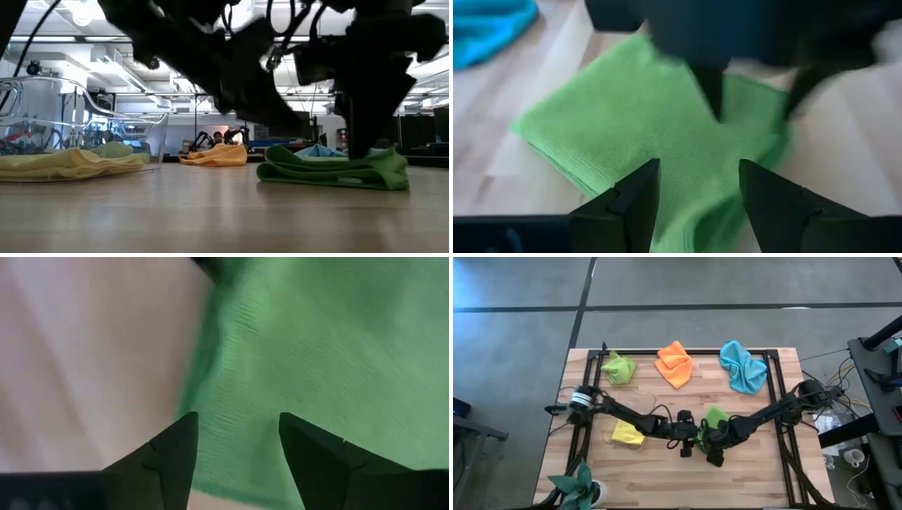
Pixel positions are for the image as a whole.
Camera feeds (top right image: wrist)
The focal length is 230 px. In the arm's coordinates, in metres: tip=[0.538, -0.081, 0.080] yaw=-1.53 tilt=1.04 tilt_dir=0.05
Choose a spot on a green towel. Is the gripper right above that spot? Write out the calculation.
Green towel: pixel (733, 133)
Going straight down, the gripper lands at: (700, 168)
Error right in the image ≈ 0.032 m
Error up in the image ≈ 0.060 m
Image right, in the arm's axes = (cos(yaw), sin(yaw)) = (cos(-1.53), sin(-1.53)) = (0.041, -0.999)
Image up, in the arm's axes = (-sin(yaw), cos(yaw)) = (0.999, 0.041)
Move = error right * image right + error up * image up = 0.032 * (0.041, -0.999) + 0.060 * (0.999, 0.041) = (0.061, -0.030) m
Target = tip + move = (0.538, -0.081) + (0.061, -0.030) = (0.599, -0.111) m
Length of the move = sqrt(0.061^2 + (-0.030)^2) = 0.068 m
Lined up (within 0.02 m)? 0.068 >= 0.02, so no
